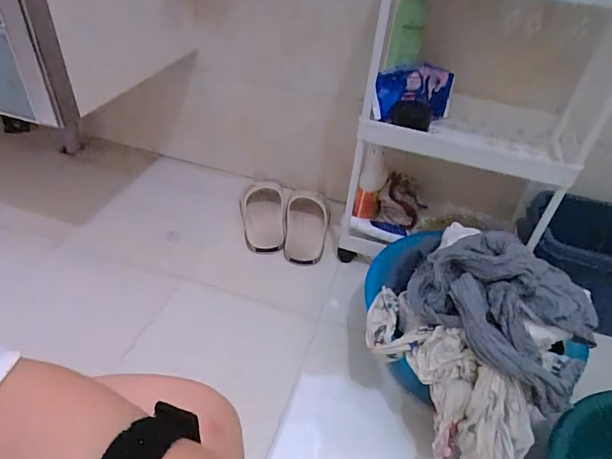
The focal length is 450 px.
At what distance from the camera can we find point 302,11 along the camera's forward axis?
892 mm

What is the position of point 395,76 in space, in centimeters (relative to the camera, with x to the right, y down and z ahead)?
(16.0, -27.5, 80.4)

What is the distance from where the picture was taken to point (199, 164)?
126.4cm

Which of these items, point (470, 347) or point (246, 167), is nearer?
point (470, 347)

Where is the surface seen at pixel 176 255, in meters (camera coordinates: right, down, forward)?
(-0.291, 0.058, 1.008)

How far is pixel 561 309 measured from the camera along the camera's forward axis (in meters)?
0.644

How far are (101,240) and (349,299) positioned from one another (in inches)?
23.12

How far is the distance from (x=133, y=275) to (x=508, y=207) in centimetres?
83.6

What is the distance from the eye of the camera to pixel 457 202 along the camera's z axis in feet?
3.380

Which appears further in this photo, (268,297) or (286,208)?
(286,208)

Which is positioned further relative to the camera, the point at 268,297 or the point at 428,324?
the point at 268,297

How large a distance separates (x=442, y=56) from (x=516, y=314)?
51.6 centimetres

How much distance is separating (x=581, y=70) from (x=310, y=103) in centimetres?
56.9

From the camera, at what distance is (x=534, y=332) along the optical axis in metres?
0.652

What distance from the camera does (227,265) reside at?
0.971 meters

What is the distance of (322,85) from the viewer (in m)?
1.144

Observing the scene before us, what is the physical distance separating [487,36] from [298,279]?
594 millimetres

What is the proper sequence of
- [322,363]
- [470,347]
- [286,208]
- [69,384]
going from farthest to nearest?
[286,208] > [322,363] > [470,347] > [69,384]

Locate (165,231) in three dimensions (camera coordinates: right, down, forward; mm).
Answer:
(-338, 5, 1080)

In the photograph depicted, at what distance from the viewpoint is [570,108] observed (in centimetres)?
85.3

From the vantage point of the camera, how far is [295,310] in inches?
36.79

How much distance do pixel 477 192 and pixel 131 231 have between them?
826 millimetres

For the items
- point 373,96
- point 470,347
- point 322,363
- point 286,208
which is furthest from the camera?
point 286,208
